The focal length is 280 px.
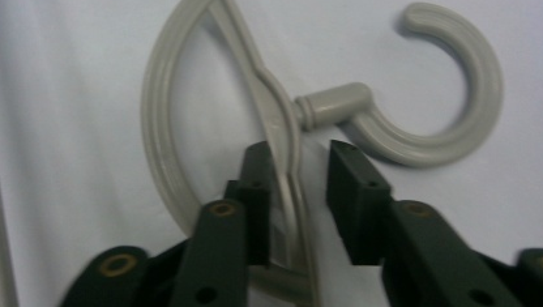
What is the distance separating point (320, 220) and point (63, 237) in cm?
10.3

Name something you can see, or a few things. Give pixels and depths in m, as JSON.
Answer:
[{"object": "hook", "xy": [487, 94], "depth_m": 0.111}]

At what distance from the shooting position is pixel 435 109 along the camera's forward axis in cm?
11.3

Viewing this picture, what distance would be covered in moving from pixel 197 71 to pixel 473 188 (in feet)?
0.39

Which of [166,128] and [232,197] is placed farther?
[166,128]

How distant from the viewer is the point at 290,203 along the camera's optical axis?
8.9cm

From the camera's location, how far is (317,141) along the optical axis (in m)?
0.11

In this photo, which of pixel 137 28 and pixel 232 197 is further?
pixel 137 28

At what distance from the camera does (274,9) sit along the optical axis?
4.71 inches

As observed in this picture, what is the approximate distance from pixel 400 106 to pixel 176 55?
9.2 centimetres

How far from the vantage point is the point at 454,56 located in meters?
0.12

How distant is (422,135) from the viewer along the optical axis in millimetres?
113

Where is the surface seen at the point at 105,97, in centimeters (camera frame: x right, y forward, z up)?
(-7.0, 11.9, 2.4)

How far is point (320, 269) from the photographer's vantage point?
10.9 centimetres

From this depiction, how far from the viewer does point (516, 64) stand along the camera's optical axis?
11.4cm

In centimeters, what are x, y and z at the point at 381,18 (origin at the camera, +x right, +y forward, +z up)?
(4.6, 11.8, 5.6)

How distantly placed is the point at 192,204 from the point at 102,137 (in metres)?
0.05
